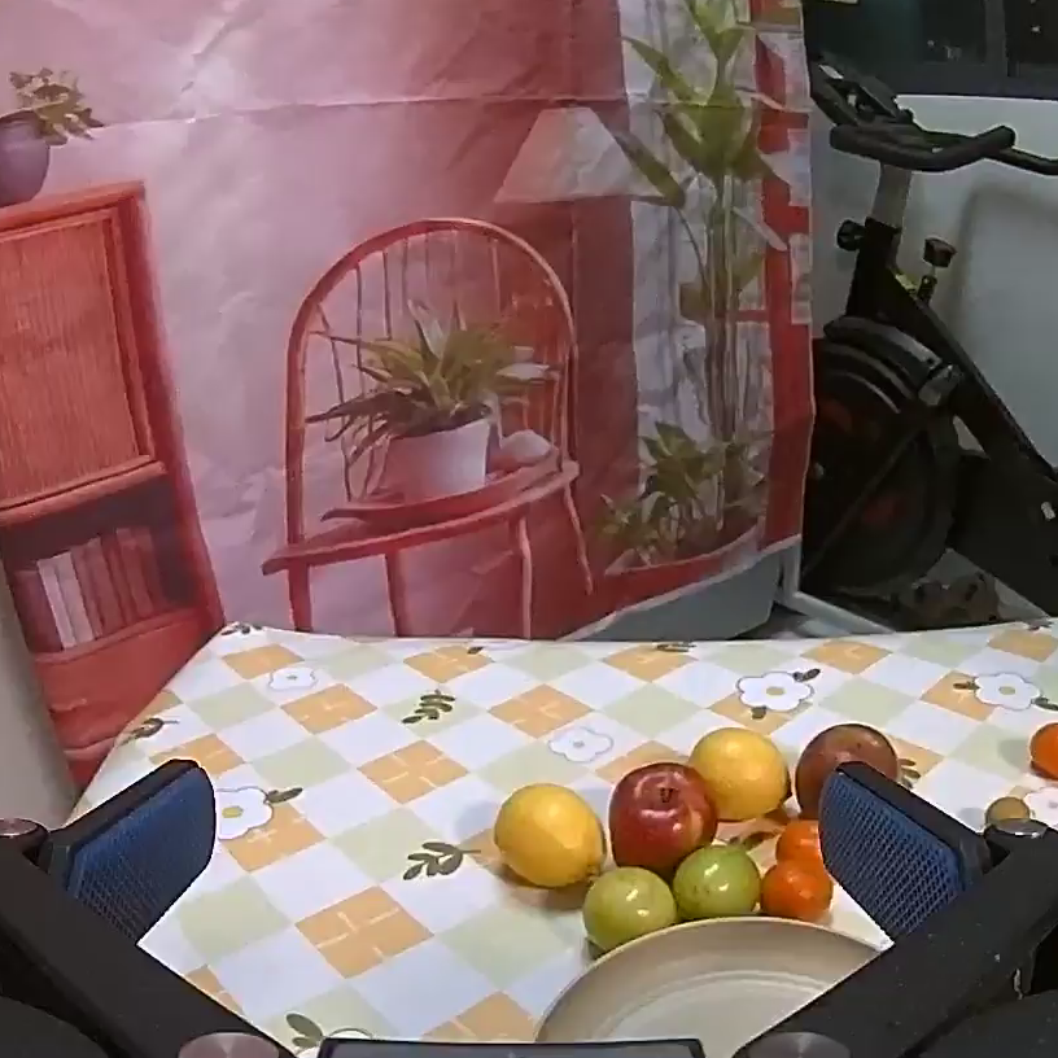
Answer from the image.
> Tallying items from right to left across the image, does the red apple @ (659,816) get tallied before the exercise bike @ (925,466)?
no
> If the exercise bike @ (925,466) started tipping sideways toward the red apple @ (659,816), which side of the exercise bike @ (925,466), right or left as the camera sees it, would need a brace?
left
> Suppose the wrist-camera picture is spun 180 degrees. Of the exercise bike @ (925,466) or the red apple @ (659,816), which ends up closer to the image's bottom?
the exercise bike
